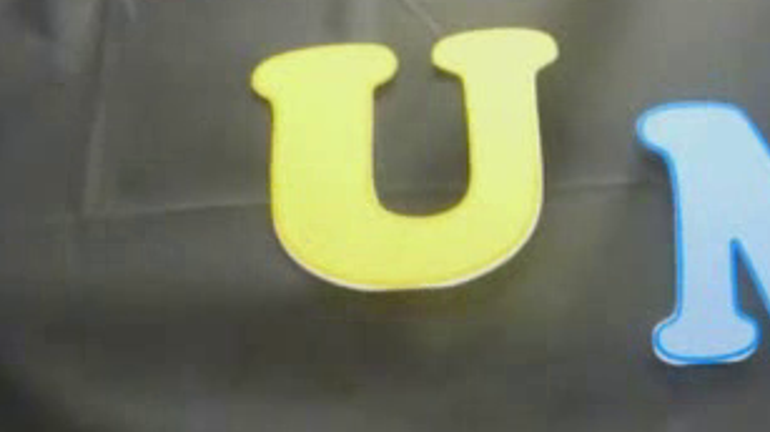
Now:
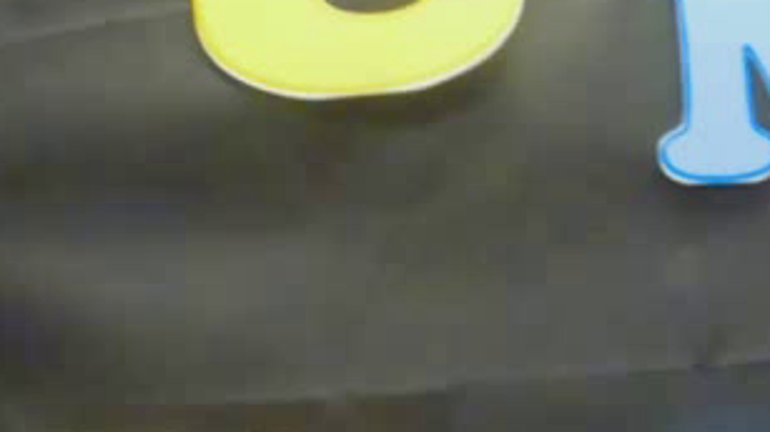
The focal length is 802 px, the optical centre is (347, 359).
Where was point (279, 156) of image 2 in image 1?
[335, 333]
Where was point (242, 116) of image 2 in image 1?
[307, 297]
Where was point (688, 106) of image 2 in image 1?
[680, 297]
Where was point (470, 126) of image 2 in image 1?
[495, 311]
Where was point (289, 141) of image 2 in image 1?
[344, 320]
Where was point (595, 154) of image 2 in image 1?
[599, 337]
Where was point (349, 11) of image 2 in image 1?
[399, 213]
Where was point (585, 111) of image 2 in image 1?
[592, 300]
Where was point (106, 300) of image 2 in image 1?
out of view
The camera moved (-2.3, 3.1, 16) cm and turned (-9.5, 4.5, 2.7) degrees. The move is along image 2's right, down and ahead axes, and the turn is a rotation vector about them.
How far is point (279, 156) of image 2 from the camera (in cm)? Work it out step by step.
Same point in image 1: (335, 333)
Lens distortion: too large to triangulate
Depth by eye ≈ 70.5 cm
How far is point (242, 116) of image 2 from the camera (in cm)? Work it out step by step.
Same point in image 1: (307, 297)
Lens distortion: too large to triangulate
Depth by eye ≈ 69.9 cm
